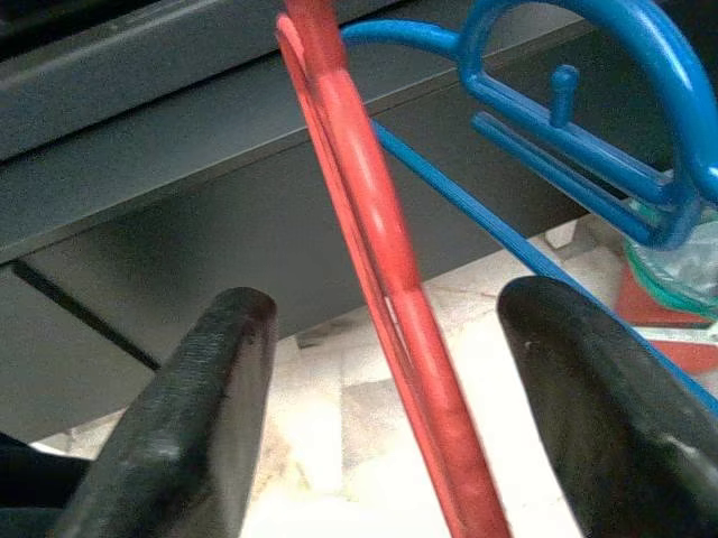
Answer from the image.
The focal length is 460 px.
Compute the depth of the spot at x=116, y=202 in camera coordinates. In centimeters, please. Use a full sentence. Measured from the camera, the spot at x=116, y=202 is 40.3 centimeters away.
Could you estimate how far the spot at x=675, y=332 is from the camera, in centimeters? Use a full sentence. The depth of the spot at x=675, y=332 is 57.2 centimeters.
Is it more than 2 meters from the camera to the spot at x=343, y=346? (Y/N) N
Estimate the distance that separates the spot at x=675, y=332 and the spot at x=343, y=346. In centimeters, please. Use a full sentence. distance from the spot at x=675, y=332 to the spot at x=343, y=346 is roughly 51.8 centimeters
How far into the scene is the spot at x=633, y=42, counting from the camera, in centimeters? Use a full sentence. In this image, the depth of the spot at x=633, y=42 is roughly 8.2 centimeters.
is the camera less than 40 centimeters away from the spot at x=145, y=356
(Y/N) N
